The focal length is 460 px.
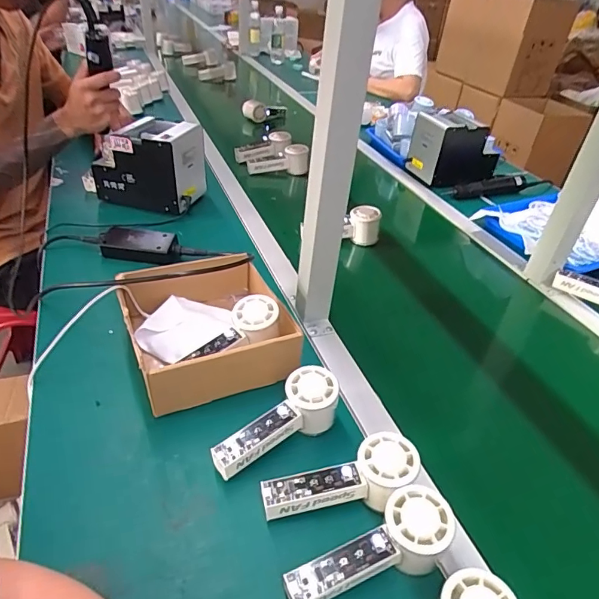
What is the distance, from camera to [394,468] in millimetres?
421

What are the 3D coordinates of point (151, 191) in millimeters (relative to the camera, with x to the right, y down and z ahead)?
(-281, -205, 871)

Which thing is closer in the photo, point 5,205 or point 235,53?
point 5,205

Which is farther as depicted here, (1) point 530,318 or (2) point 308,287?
(1) point 530,318

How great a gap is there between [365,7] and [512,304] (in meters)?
0.617

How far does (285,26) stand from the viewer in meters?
2.084

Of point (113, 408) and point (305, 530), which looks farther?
point (113, 408)

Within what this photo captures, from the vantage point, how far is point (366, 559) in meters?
0.376

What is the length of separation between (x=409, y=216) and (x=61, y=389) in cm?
93.9

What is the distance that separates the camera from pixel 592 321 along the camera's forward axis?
767 mm

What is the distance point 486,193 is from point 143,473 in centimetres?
96.6

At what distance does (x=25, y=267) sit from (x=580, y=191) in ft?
3.565

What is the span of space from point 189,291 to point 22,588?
39.4 centimetres

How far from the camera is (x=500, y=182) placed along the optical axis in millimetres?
1090

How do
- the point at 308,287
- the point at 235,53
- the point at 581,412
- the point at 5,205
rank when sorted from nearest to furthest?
the point at 308,287 < the point at 581,412 < the point at 5,205 < the point at 235,53

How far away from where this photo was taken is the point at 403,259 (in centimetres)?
88.3

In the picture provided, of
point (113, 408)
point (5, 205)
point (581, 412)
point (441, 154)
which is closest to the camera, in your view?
point (113, 408)

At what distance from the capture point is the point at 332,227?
22.56 inches

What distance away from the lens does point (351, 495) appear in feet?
1.436

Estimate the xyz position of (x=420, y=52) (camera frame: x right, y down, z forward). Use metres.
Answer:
(0.446, -0.910, 1.690)

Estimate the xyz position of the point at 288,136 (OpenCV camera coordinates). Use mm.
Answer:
(-27, -403, 1136)

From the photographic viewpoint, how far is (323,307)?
2.105 feet

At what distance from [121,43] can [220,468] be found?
2.220 metres
